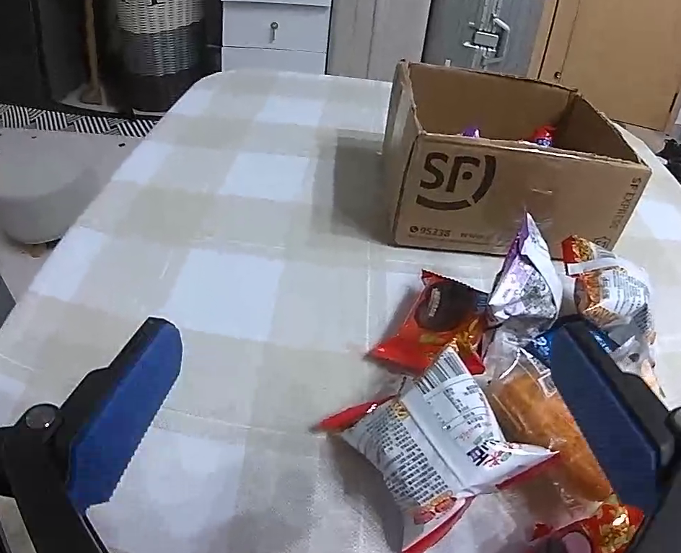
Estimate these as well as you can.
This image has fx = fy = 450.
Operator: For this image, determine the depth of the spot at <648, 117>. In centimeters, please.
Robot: about 213.7 cm
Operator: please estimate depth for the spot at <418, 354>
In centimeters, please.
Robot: about 26.6 cm
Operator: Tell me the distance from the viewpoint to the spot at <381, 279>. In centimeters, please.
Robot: about 33.1 cm
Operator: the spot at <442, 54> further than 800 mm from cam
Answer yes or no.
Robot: yes
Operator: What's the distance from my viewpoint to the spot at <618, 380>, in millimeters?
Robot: about 79 mm
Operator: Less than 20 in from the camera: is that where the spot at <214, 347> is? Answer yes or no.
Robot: yes
